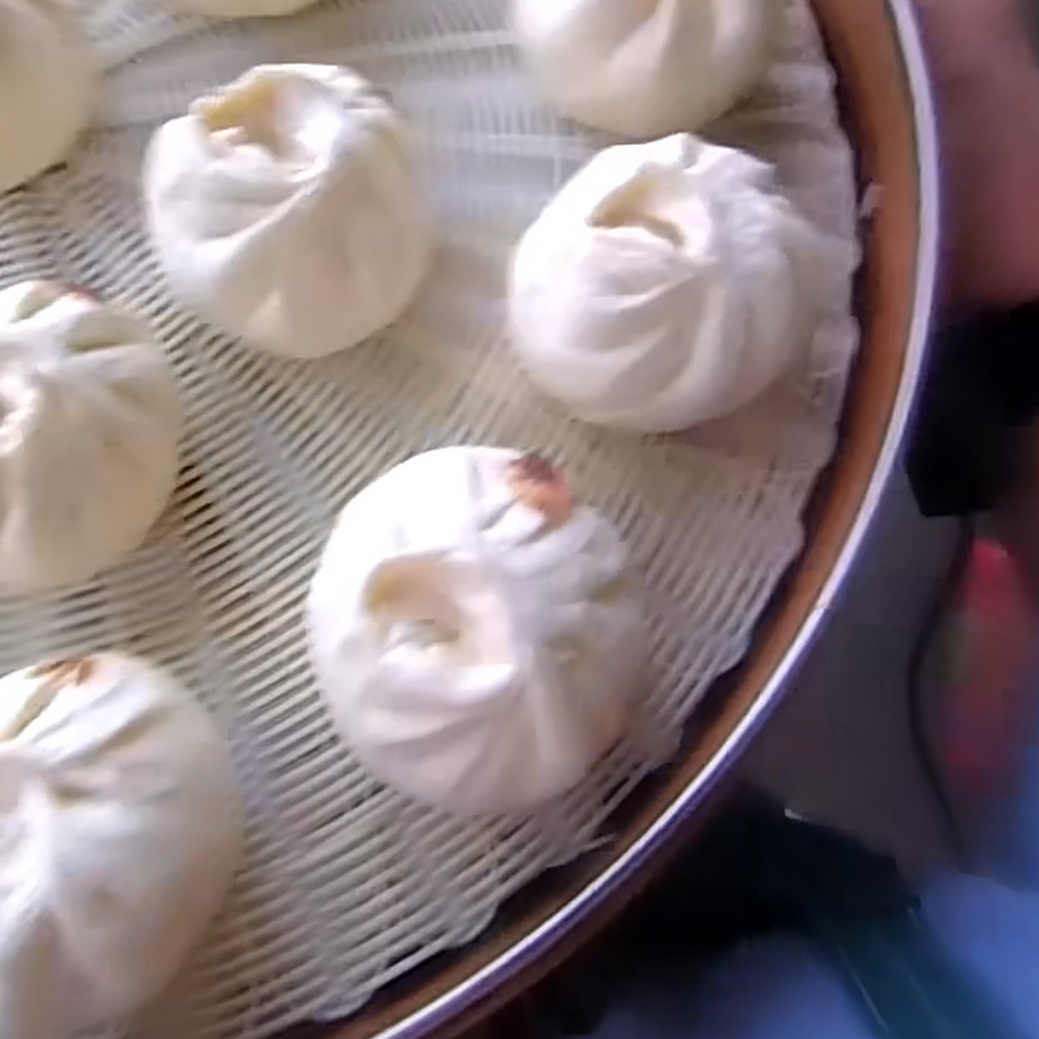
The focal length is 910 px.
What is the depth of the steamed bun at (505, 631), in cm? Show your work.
Endpoints: (484, 445), (484, 816)
True size ≈ 7.9 cm
Apparent size = 816 − 445 = 371 px
Distance = focal length × true size ÷ apparent size = 910 × 7.9 ÷ 371 = 19.4 cm
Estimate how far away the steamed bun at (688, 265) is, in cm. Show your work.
Endpoints: (506, 289), (832, 289)
True size ≈ 7.8 cm
Apparent size = 832 − 506 = 326 px
Distance = focal length × true size ÷ apparent size = 910 × 7.8 ÷ 326 = 21.8 cm
